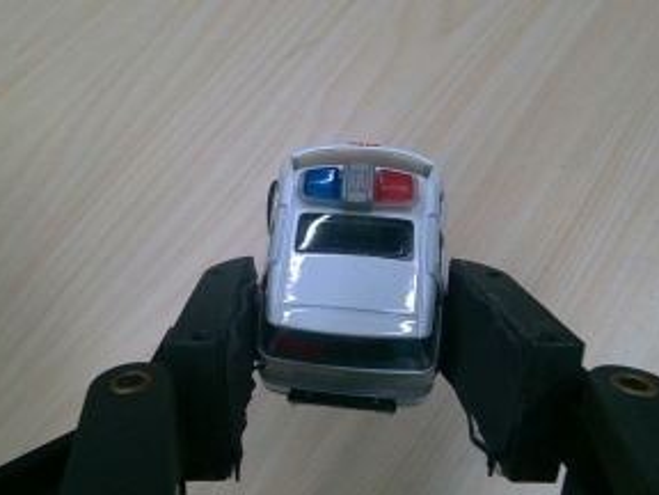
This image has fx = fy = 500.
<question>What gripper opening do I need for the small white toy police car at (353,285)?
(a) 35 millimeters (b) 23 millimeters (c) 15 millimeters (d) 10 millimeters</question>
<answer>a</answer>
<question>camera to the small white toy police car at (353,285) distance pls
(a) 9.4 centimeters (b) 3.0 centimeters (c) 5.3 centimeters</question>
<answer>a</answer>
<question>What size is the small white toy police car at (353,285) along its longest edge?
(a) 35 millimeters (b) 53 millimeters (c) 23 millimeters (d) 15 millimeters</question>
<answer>b</answer>
